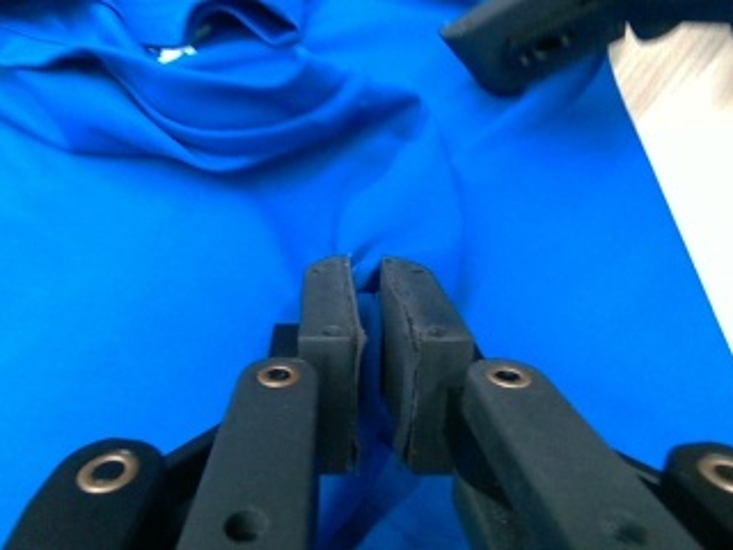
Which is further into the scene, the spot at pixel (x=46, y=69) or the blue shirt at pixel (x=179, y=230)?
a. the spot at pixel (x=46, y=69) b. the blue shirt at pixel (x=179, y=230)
a
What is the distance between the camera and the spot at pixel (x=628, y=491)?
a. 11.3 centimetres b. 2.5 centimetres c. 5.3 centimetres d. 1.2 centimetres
c
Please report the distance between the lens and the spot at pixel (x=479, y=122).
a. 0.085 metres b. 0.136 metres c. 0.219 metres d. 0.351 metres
b
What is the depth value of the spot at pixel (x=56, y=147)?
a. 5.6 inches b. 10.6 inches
a
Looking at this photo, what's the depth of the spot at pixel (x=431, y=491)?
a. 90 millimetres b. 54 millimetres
a
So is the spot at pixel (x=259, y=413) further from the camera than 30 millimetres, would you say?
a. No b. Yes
b
